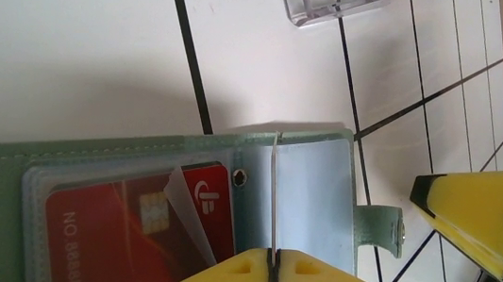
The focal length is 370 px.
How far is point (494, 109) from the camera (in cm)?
44.0
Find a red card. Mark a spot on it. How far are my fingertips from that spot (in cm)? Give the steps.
Where the fingertips would meet: pixel (273, 269), depth ~ 9.4 cm
Red card: pixel (122, 246), depth ~ 9.7 cm
Ahead = object depth - fingertip depth = 9.7 - 9.4 = 0.3 cm
Right of the fingertips ~ -4.0 cm
Down from the fingertips ~ -0.5 cm
Total distance = sqrt(ahead**2 + right**2 + down**2) = sqrt(0.3**2 + (-4.0)**2 + (-0.5)**2) = 4.0 cm
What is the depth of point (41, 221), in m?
0.09
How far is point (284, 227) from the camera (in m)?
0.14
